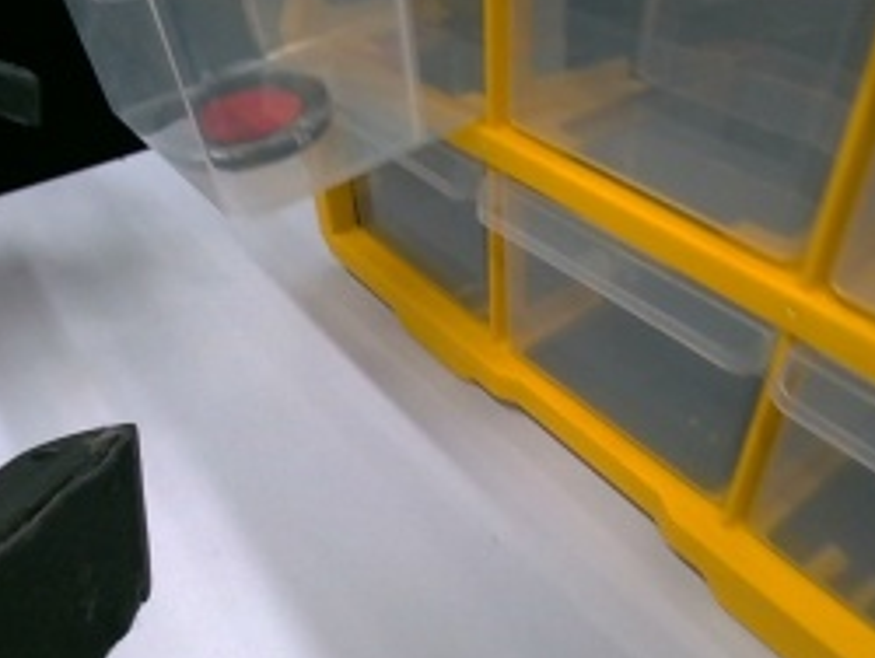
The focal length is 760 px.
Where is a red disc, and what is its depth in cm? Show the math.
Position in the image: (243, 117)
Edges: (201, 115), (299, 115)
Apparent size = 299 - 201 = 98 px
True size ≈ 2.8 cm
Distance = focal length * true size / apparent size = 760 * 2.8 / 98 = 21.7 cm
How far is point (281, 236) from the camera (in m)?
0.44
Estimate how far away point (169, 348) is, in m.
0.37
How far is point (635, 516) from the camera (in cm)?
28.4
